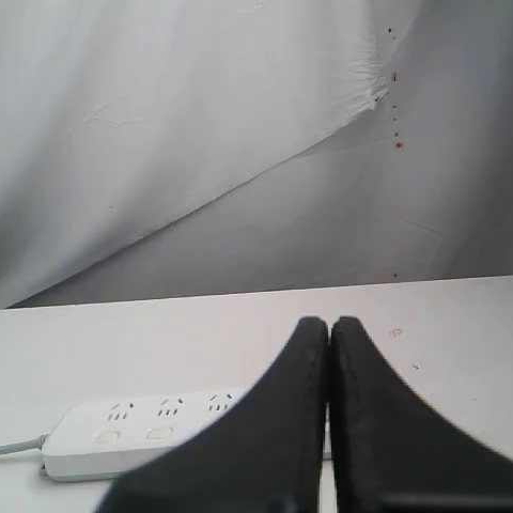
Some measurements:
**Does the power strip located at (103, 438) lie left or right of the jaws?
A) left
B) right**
A

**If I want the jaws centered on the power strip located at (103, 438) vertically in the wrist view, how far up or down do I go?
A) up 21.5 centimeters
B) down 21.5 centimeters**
B

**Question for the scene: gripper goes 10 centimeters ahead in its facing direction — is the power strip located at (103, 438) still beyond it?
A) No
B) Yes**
B

